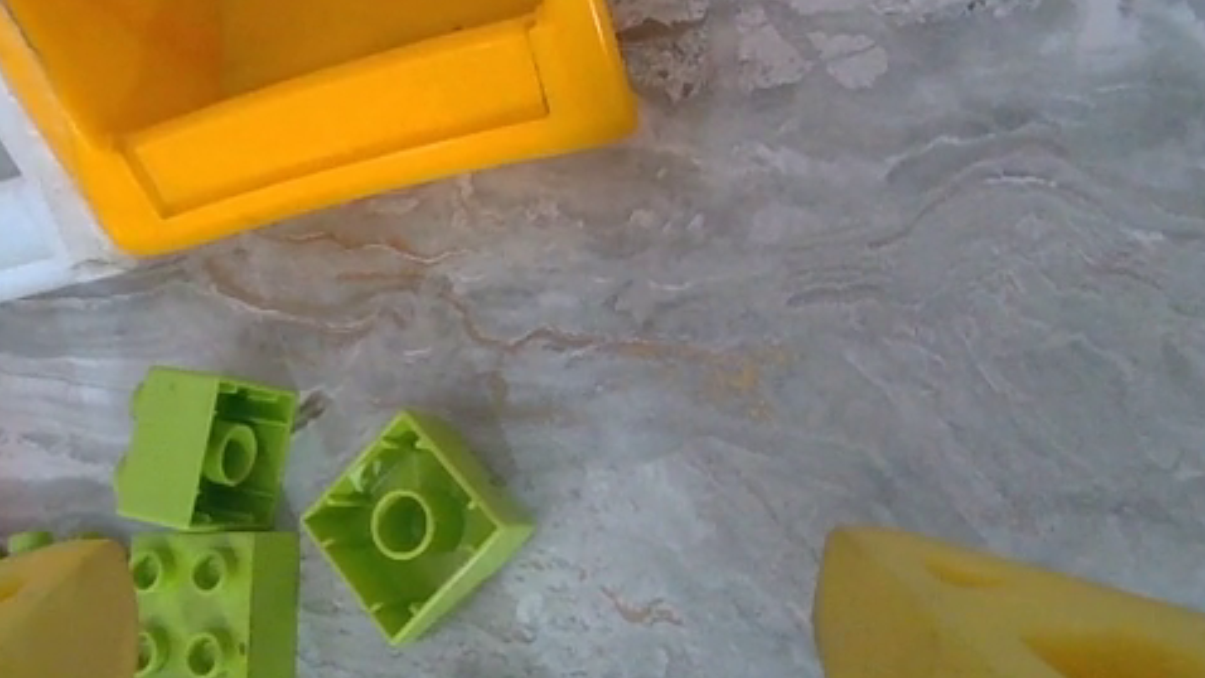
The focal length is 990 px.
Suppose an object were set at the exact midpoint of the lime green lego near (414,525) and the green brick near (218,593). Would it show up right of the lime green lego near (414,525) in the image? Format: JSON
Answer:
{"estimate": "no"}
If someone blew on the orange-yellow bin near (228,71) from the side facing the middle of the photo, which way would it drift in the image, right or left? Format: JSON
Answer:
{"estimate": "left"}
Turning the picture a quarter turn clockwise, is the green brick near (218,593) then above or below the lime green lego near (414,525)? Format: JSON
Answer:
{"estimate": "above"}
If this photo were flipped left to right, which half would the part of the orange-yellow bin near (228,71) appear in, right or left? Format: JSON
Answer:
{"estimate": "right"}
